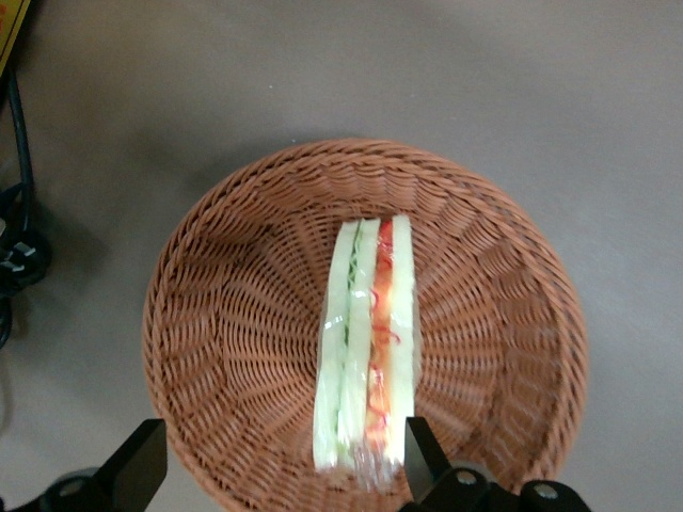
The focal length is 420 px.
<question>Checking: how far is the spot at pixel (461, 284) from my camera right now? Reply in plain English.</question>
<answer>Somewhere near 28.8 cm.</answer>
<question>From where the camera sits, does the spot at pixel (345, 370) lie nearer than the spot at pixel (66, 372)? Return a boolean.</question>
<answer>true</answer>
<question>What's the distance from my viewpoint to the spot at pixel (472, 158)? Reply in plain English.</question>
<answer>I'd say 28.9 cm.</answer>
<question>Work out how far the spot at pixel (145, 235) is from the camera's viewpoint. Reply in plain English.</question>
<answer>Depth: 33.6 cm.</answer>
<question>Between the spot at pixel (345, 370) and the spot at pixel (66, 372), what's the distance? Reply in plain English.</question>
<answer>Close to 29.9 cm.</answer>
